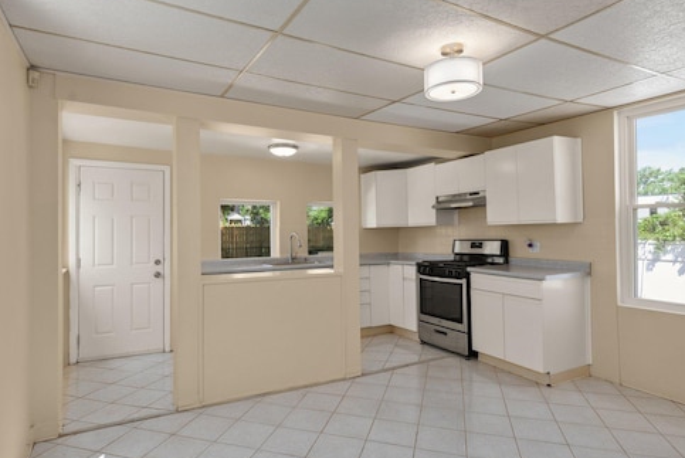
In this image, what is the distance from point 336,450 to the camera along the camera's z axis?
2.56 meters

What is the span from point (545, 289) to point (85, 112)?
3.80 m

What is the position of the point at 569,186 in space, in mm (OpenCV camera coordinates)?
(2027, -387, 3827)

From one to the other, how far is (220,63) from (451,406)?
9.48ft

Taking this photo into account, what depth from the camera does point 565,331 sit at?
372cm

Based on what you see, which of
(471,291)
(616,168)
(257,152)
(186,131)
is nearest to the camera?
(186,131)

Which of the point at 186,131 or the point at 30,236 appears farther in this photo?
the point at 186,131

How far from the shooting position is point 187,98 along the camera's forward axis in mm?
3060

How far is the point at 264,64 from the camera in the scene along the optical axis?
2.55 m

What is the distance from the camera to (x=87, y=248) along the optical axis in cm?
432

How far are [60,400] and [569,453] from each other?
3.15 meters

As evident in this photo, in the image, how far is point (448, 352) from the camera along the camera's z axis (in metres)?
4.61

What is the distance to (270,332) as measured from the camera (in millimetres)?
3459

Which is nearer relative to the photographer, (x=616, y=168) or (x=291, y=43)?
(x=291, y=43)

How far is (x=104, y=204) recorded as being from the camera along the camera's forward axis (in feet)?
14.5

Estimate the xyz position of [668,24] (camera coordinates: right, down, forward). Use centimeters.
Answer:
(162, -102, 211)

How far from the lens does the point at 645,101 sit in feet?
11.1

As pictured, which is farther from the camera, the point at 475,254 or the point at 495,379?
the point at 475,254

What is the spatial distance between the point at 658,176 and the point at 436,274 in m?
2.18

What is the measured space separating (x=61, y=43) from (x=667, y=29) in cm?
316

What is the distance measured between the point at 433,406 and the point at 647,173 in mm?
2549

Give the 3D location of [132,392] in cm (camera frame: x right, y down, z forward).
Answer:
(-175, 135, 348)

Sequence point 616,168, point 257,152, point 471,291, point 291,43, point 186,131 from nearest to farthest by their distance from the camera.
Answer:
1. point 291,43
2. point 186,131
3. point 616,168
4. point 471,291
5. point 257,152
